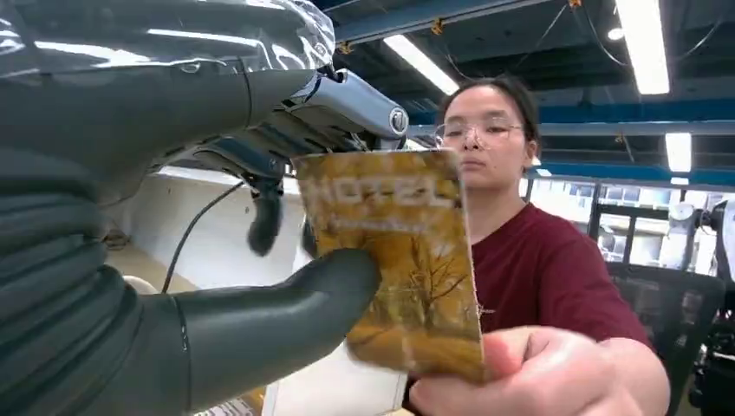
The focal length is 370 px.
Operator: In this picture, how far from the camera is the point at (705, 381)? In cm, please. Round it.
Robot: 139 cm
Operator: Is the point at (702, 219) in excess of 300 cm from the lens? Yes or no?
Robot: no
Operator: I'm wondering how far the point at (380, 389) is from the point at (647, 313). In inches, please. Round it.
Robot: 21 in
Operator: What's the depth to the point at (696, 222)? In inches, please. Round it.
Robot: 57 in
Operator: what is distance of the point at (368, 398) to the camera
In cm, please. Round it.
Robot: 39 cm
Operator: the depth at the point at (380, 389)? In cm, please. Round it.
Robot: 40 cm
